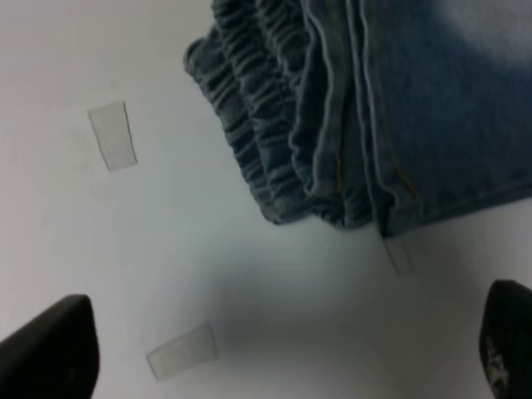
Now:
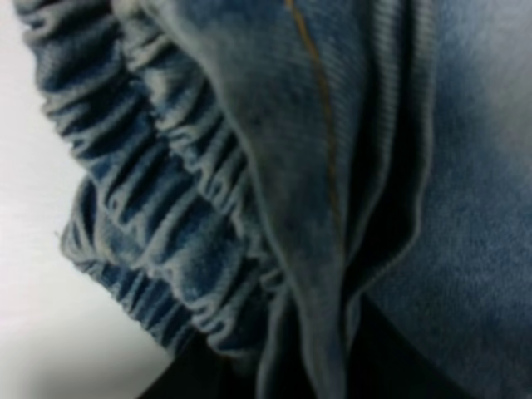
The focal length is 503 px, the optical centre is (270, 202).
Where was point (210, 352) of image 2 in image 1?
on the gripper
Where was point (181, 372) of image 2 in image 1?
on the gripper
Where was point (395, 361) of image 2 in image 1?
on the gripper
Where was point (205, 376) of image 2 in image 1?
on the gripper
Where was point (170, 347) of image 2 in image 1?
on the gripper
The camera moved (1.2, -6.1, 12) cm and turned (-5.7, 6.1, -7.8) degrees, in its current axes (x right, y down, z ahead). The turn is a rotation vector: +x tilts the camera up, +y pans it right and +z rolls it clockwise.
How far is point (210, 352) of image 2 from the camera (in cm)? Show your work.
Same point in image 1: it moves with the camera, so can't triangulate
Estimated depth ~ 9.2 cm
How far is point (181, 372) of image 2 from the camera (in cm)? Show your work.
Same point in image 1: it moves with the camera, so can't triangulate
Estimated depth ~ 8.7 cm
